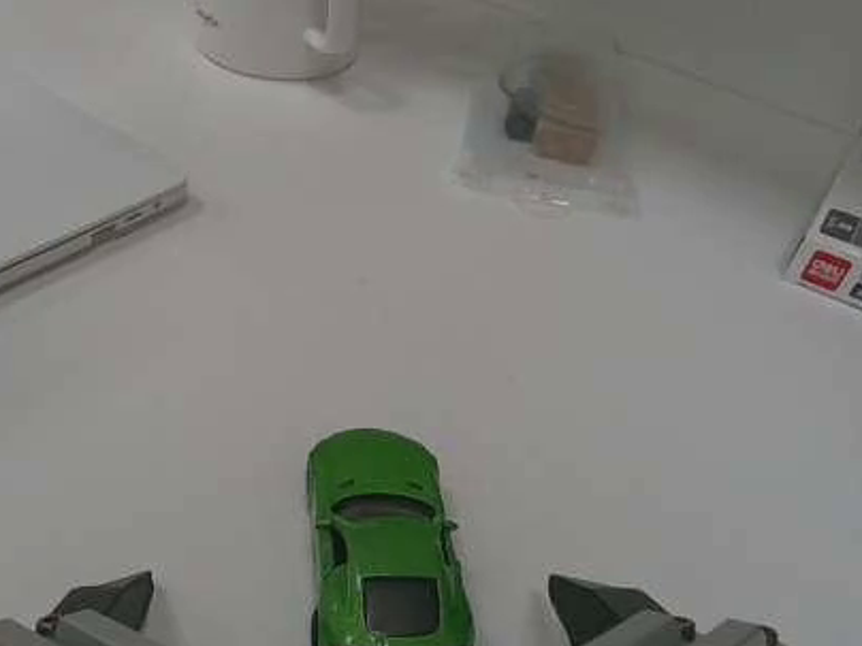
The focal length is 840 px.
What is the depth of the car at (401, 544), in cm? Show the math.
Real size: about 3.6 cm
Opposite edges: (311, 547), (452, 543)
Size in the image = sqrt((452 - 311)^2 + (547 - 543)^2) = 141 px
Distance = focal length * real size / size in the image = 840 * 3.6 / 141 = 21.4 cm
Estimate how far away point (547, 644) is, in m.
0.219
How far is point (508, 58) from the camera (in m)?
0.504
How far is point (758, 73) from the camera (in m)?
0.485
